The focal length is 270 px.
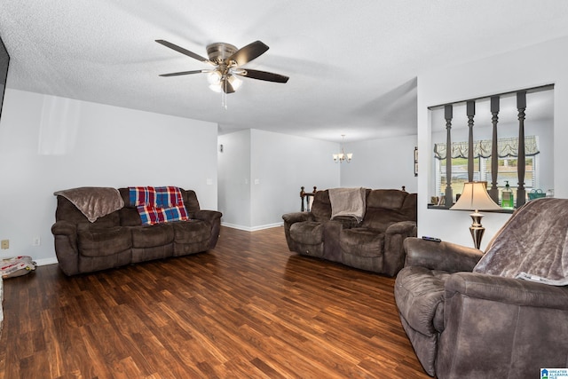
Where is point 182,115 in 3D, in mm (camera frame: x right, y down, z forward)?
(-1860, -1348, 5027)

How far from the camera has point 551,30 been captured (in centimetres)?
221

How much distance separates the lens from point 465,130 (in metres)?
6.51

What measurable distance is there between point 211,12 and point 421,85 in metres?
2.36

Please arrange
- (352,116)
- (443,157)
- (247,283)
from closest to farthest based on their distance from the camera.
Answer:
(247,283), (352,116), (443,157)

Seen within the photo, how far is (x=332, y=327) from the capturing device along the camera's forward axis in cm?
216

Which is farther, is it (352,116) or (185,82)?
(352,116)

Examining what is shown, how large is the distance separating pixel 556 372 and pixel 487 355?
0.35 m

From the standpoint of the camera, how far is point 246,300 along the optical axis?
2646 millimetres

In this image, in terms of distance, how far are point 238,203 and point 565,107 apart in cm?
550

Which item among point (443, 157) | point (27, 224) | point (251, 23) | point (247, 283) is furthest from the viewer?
point (443, 157)

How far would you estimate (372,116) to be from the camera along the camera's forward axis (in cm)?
520

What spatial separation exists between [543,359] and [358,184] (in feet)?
23.7

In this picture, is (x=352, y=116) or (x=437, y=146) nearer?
(x=352, y=116)

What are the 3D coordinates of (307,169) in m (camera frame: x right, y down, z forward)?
(0.65, -0.54, 7.57)

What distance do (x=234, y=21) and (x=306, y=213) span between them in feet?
10.2

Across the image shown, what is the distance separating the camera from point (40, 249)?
3.80 m

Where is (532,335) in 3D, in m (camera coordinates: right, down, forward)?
(1.19, 0.70, 1.32)

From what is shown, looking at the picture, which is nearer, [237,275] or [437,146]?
[237,275]

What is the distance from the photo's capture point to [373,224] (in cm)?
402

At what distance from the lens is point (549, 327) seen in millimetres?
1314

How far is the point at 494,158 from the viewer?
277 centimetres

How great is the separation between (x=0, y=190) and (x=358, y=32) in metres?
4.62
